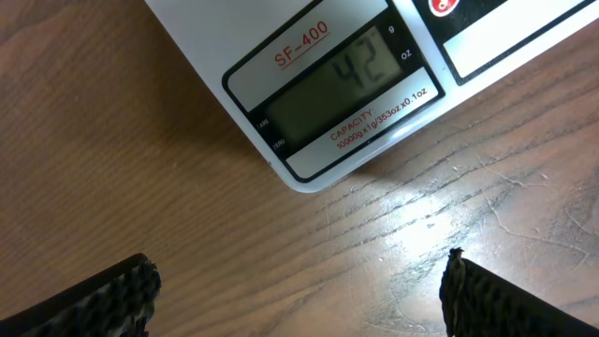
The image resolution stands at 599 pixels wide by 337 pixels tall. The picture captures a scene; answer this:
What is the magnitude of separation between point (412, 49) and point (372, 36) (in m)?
0.015

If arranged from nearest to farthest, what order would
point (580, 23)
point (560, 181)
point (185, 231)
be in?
point (580, 23)
point (560, 181)
point (185, 231)

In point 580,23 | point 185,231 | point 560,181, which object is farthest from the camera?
point 185,231

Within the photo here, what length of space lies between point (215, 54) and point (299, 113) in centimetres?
3.9

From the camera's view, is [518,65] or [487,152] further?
[487,152]

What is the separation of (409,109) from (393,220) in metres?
0.057

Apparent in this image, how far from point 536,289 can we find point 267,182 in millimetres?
142

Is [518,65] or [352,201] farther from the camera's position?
[352,201]

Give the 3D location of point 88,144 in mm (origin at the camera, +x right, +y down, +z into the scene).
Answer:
(-112, -13, 158)

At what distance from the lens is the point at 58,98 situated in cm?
15.4

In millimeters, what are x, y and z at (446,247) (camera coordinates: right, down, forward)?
(71, 38, 148)

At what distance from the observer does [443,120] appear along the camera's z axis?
132 millimetres

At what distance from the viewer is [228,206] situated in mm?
157

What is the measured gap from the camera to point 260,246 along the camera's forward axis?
0.161 meters

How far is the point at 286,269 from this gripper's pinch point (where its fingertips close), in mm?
71

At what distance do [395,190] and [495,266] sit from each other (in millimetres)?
63

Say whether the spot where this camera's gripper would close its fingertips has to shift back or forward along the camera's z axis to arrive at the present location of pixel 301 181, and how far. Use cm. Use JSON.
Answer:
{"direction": "forward", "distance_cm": 3.6}

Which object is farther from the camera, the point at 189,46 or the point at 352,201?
the point at 352,201

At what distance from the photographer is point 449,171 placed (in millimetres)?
138

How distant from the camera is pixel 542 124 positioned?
0.127m

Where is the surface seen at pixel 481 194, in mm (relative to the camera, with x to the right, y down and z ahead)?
(82, 12, 139)

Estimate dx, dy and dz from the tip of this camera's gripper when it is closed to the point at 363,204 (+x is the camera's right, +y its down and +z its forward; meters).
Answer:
(0.031, -0.017, 0.052)

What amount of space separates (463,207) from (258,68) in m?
0.111

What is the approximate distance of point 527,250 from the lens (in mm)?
143

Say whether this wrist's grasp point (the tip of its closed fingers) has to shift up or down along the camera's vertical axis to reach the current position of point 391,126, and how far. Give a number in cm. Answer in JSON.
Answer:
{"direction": "up", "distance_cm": 5.0}

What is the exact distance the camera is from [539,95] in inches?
4.89

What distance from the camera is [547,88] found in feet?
0.404
